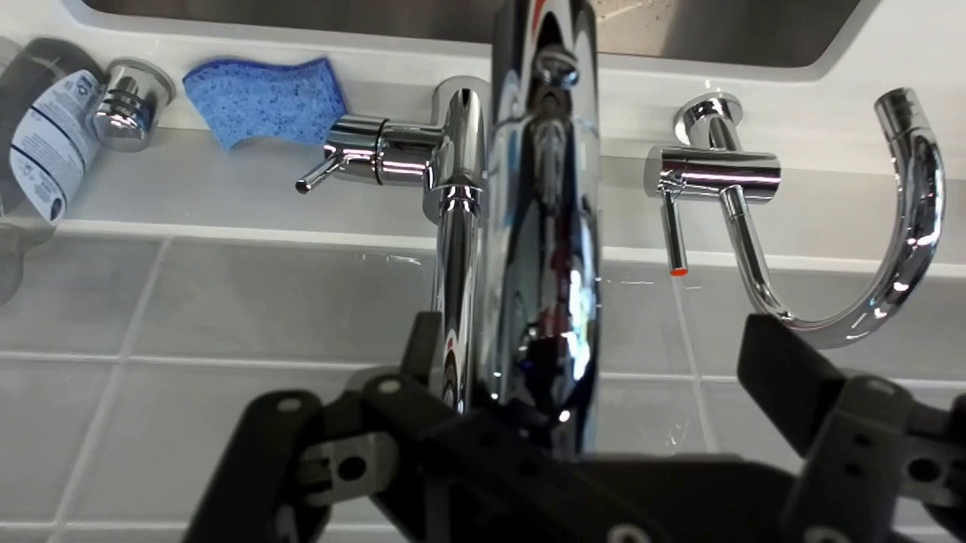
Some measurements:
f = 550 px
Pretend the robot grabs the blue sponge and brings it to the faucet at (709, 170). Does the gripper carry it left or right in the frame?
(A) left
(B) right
(B)
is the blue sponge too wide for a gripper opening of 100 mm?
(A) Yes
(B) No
(B)
